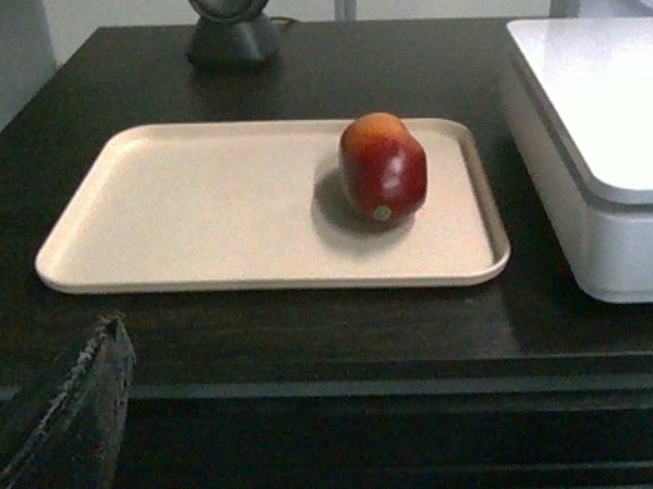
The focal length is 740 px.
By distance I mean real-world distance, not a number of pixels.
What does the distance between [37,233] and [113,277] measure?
0.287 ft

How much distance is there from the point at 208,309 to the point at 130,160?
20.5 cm

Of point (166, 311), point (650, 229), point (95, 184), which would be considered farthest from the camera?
point (95, 184)

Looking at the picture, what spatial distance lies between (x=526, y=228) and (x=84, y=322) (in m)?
0.286

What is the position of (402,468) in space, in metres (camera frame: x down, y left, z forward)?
(0.129, -0.044, 0.433)

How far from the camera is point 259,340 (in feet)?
1.374

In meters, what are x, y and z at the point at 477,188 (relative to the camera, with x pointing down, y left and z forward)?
(-0.042, -0.110, 0.530)

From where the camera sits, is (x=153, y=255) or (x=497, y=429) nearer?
(x=497, y=429)

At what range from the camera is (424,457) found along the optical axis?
0.428m

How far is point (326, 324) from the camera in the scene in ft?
1.400

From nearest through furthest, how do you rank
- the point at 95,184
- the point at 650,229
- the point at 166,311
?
the point at 650,229 < the point at 166,311 < the point at 95,184

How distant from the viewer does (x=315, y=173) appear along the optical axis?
0.563 m

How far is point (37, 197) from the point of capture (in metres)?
0.559

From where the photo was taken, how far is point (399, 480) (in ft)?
1.439

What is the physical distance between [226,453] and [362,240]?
0.156 meters

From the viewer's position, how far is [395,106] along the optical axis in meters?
0.662

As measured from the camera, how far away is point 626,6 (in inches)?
25.51

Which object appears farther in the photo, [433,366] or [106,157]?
[106,157]

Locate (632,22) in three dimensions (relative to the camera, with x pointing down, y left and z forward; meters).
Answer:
(-0.181, -0.249, 0.575)

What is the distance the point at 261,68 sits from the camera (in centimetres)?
75.1

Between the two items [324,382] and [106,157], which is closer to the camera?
[324,382]

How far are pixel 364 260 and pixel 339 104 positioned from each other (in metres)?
0.247

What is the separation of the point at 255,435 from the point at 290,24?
570 mm
